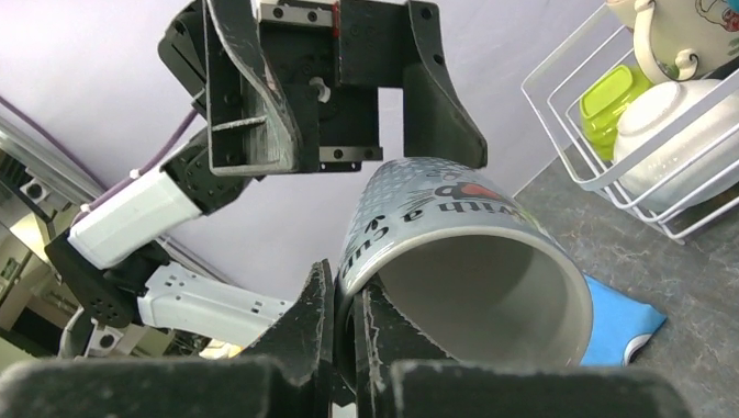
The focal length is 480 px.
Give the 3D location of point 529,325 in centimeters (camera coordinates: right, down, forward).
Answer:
(5.0, 3.6, 14.8)

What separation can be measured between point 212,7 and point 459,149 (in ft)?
0.452

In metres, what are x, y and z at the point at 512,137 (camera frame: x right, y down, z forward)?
(0.219, -0.109, 0.739)

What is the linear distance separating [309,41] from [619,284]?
0.337 meters

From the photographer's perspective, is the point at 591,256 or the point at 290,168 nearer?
the point at 290,168

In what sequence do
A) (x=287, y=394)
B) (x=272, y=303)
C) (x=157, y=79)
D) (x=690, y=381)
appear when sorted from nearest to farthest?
(x=287, y=394)
(x=690, y=381)
(x=272, y=303)
(x=157, y=79)

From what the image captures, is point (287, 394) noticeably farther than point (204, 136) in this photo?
No

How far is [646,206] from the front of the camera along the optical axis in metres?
0.379

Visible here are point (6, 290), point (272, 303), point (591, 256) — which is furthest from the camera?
point (6, 290)

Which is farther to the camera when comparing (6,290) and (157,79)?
(6,290)

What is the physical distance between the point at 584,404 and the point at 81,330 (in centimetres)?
69.2

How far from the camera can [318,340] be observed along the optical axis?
8.5 centimetres

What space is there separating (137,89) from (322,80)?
58.0 centimetres

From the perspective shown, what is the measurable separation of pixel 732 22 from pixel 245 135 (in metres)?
0.456

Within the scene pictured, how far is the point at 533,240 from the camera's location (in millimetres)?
114

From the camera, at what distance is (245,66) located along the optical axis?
0.212 meters

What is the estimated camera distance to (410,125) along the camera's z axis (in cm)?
27.5

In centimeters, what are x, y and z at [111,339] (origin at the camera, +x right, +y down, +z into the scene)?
(-32.5, 16.4, 57.9)

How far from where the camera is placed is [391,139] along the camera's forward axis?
2.453 feet

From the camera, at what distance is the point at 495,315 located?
0.157m

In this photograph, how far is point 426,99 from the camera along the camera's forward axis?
0.846ft

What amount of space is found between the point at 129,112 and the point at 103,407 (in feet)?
2.737

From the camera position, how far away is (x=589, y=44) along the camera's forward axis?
59.7 centimetres
